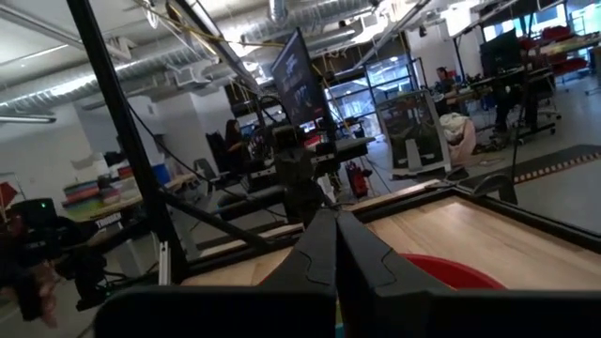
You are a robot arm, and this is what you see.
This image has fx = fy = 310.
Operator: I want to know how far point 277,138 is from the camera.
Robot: about 0.638 m
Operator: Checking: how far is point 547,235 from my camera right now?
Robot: about 0.487 m
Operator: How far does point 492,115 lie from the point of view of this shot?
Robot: about 3.936 m
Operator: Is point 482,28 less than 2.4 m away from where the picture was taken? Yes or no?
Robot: no
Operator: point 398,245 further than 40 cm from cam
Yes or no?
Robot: yes
